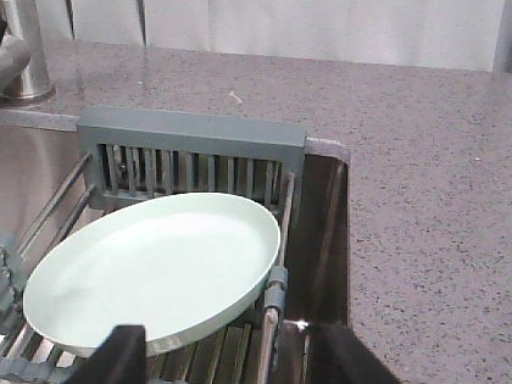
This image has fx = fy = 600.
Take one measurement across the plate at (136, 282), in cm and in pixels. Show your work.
Real size ≈ 17.5 cm
Edges: (26, 319), (280, 235)
Apparent size = sqrt((280 - 26)^2 + (319 - 235)^2) = 268 px
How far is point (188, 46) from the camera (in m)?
0.66
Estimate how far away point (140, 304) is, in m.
0.41
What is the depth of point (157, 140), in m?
0.51
